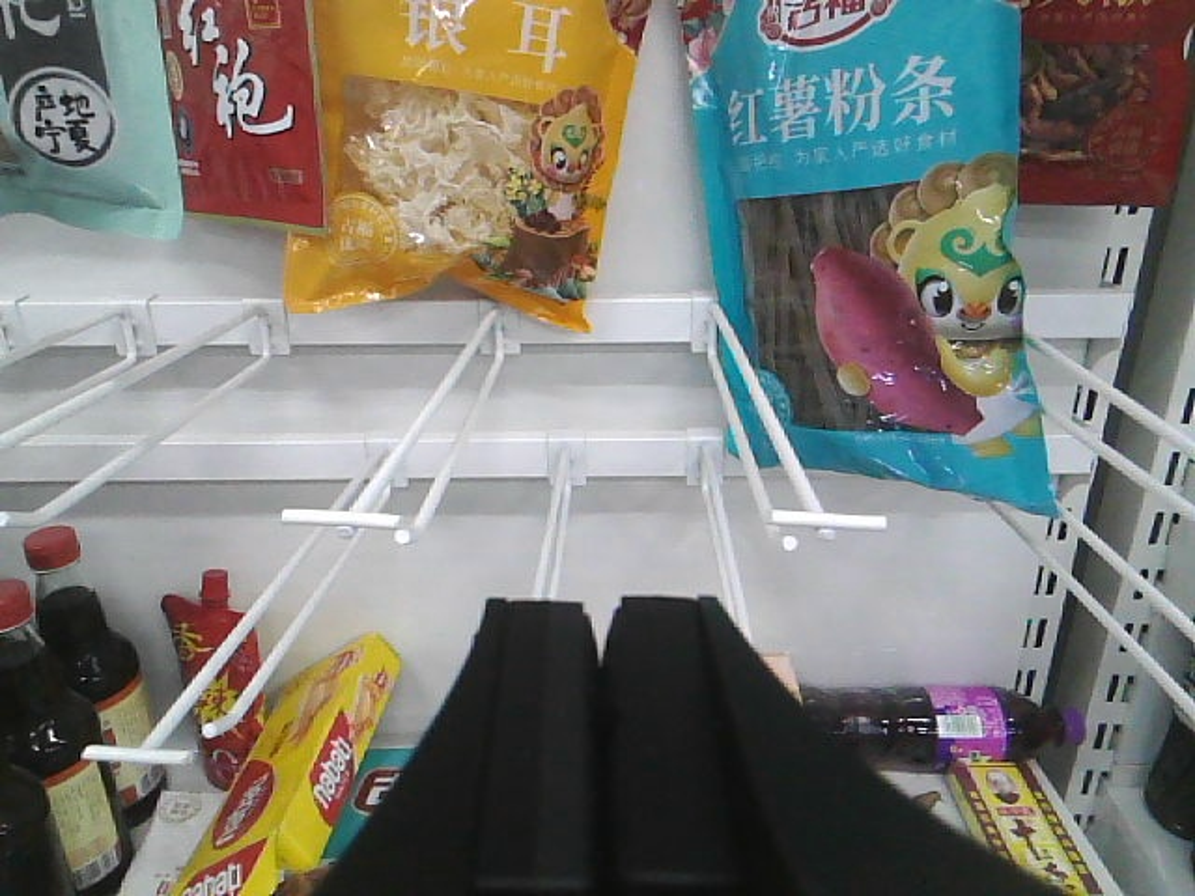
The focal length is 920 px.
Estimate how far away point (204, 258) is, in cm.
60.1
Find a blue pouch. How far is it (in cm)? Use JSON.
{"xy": [856, 122], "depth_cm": 46.9}
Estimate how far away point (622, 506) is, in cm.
67.1
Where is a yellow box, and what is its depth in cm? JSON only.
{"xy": [271, 829], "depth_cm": 53.8}
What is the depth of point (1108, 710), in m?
0.752
